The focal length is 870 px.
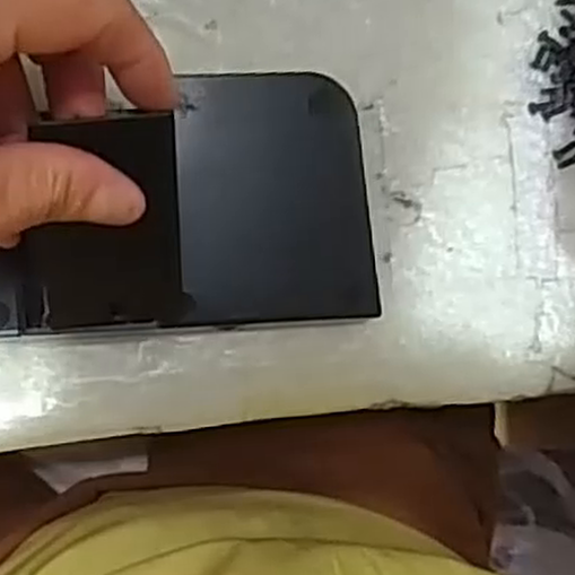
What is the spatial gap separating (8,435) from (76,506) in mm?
158

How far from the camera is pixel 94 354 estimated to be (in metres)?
0.26

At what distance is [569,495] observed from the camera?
36.76 inches

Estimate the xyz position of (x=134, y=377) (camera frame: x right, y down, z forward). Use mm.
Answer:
(-46, 27, 260)

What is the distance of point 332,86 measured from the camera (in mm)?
255

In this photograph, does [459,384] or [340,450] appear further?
[340,450]

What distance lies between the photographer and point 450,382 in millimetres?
288

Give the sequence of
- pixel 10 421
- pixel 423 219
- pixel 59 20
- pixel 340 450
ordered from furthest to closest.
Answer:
pixel 340 450, pixel 423 219, pixel 10 421, pixel 59 20

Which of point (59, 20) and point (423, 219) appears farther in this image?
point (423, 219)

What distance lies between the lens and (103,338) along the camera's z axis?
25.9 cm

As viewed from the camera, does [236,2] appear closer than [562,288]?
Yes

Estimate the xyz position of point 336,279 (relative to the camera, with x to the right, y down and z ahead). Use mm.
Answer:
(14, -2, 257)

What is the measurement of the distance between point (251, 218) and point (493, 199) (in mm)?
83

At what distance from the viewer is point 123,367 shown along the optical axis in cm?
26.0

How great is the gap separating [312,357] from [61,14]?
0.14m

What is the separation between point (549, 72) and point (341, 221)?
88 mm

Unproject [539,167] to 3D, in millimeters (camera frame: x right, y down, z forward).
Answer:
(79, -38, 290)

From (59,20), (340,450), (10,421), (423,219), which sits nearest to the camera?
(59,20)

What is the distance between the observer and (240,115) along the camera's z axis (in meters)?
0.25

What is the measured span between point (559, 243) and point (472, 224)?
0.097 feet

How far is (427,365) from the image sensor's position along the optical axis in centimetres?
28.4

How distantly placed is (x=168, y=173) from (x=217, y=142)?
17 millimetres

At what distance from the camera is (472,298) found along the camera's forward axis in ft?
0.94
